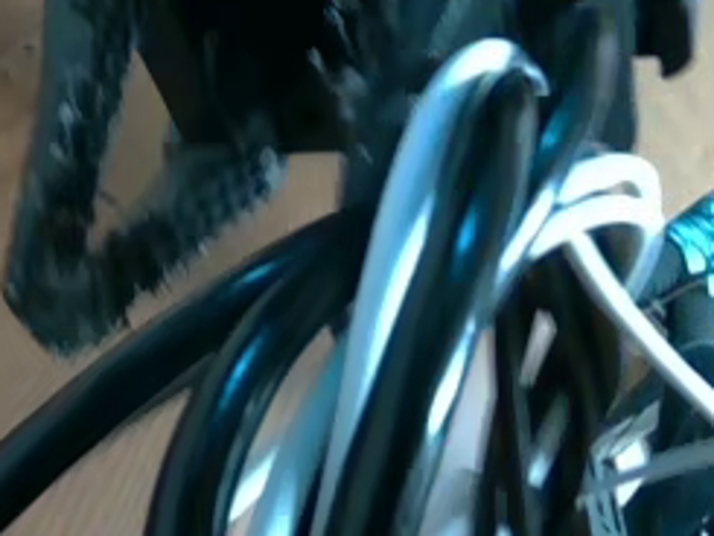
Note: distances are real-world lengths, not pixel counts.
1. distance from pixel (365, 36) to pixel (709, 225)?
3592 mm
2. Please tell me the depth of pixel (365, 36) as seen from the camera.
108 mm
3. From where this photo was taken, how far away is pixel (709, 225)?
3484 mm
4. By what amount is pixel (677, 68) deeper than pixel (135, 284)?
22 mm
